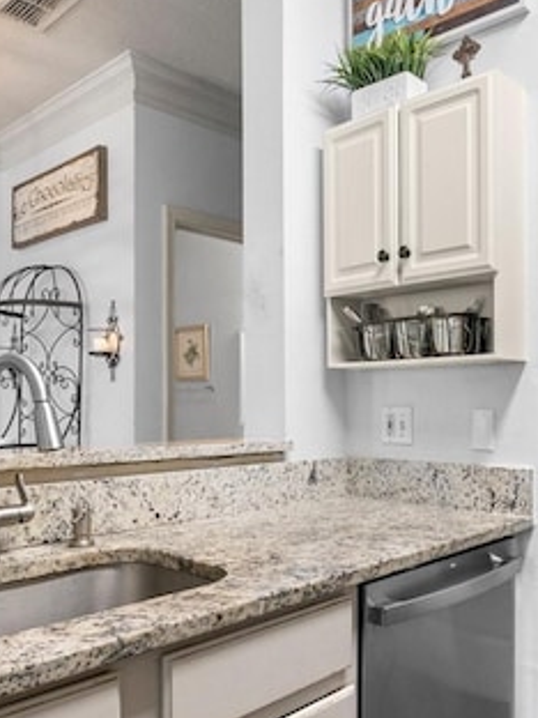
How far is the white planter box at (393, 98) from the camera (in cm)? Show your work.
Endpoints: (350, 111), (426, 82)
Actual size ≈ 22.1 cm
Apparent size = √((426 − 350)² + (111 − 82)²) = 81 px
Focal length ≈ 720 px
Distance = focal length × actual size ÷ apparent size = 720 × 22.1 ÷ 81 = 196.4 cm
